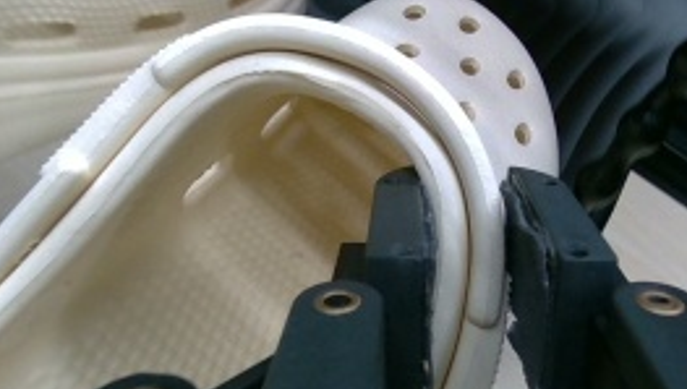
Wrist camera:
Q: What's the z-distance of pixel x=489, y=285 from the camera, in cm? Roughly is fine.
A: Roughly 9 cm.
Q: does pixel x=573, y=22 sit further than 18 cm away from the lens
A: Yes
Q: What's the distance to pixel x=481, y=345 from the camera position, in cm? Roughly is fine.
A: That's 9 cm.
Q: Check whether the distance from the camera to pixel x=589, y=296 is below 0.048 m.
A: No
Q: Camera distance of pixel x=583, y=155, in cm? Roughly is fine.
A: The camera is 28 cm from pixel x=583, y=155.
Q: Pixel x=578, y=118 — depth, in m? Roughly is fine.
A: It's about 0.30 m away.
